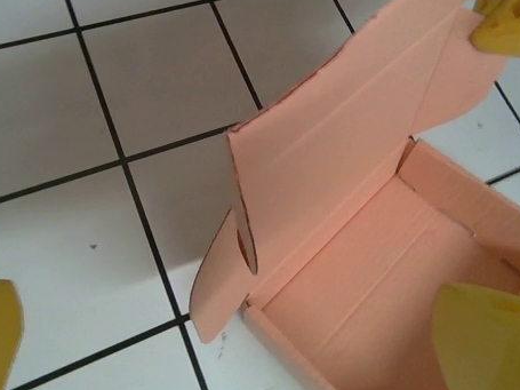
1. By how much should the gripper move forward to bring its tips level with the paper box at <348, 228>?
roughly 16.9 centimetres
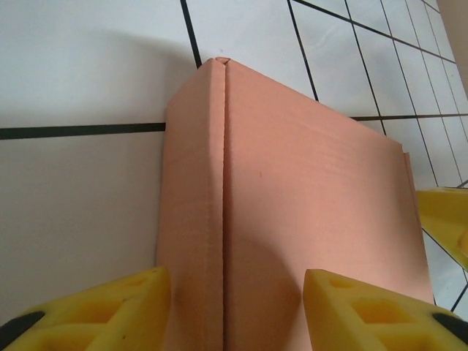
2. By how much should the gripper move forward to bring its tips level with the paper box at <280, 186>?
roughly 2.3 centimetres
